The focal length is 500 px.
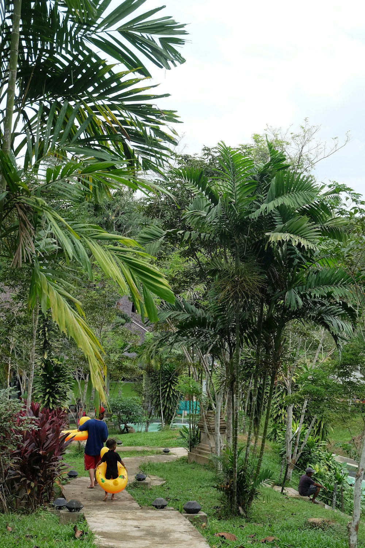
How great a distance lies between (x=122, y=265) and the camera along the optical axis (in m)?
3.75

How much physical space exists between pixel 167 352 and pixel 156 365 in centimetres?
419

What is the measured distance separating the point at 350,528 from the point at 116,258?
4.64m

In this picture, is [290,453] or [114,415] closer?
[290,453]

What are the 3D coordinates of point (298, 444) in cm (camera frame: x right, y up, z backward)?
(327, -478, -1397)

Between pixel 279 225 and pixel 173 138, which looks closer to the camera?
pixel 173 138

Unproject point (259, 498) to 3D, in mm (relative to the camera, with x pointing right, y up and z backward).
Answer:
(1409, -4088, -9078)

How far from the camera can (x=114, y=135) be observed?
490cm

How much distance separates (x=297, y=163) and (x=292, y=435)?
7555 millimetres

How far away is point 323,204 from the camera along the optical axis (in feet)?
25.0

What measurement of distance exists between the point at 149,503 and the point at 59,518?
6.24 ft

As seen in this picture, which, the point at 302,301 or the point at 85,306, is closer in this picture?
the point at 302,301

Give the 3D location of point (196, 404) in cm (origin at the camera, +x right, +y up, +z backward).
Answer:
(41, -378, -1442)

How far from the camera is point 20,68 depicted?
480 centimetres

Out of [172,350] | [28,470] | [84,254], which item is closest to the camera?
[84,254]

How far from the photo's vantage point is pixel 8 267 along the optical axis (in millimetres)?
8227

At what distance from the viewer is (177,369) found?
1144 centimetres

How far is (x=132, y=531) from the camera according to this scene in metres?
5.79

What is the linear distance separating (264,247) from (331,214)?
1214mm

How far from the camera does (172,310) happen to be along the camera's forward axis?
8.48 m

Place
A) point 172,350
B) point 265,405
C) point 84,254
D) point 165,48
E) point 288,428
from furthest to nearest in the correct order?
point 172,350 → point 265,405 → point 288,428 → point 165,48 → point 84,254

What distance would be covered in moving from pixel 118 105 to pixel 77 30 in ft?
2.56

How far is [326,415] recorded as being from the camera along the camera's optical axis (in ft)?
26.5
